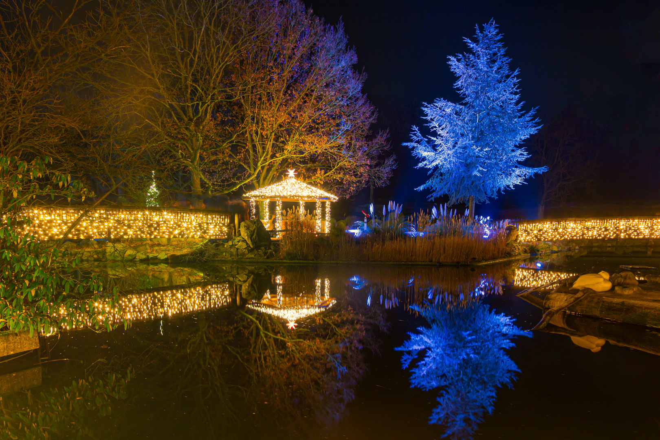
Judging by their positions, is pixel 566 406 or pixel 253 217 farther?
pixel 253 217

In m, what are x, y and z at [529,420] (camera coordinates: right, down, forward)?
(1.45, 1.45, 2.83)

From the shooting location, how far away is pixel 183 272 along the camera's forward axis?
31.0 ft

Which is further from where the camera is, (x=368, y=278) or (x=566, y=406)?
(x=368, y=278)

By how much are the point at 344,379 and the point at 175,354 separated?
71.6 inches

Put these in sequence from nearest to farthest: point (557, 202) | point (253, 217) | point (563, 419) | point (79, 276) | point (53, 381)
point (563, 419) → point (53, 381) → point (79, 276) → point (253, 217) → point (557, 202)

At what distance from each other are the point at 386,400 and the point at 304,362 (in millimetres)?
1011

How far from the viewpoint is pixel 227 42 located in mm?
15305

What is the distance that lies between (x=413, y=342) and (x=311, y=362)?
130 centimetres

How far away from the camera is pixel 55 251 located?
363cm

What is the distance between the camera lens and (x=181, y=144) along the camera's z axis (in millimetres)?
16250

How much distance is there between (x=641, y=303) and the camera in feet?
16.7

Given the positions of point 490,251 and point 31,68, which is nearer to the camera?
point 31,68

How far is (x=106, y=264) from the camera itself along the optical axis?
10.9 m

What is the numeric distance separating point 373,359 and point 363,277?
513cm

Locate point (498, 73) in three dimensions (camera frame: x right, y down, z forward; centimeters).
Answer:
(899, -778, 2083)

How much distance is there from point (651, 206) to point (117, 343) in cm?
3909

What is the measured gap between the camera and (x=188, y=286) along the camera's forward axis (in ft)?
25.0

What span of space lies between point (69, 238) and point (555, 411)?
43.1ft

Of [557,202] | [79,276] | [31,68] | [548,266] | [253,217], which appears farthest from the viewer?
[557,202]

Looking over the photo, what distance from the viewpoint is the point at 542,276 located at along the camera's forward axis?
9.46m

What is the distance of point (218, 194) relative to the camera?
17.4m

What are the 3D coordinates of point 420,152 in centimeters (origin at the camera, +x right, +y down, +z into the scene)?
(504, -373, 2175)
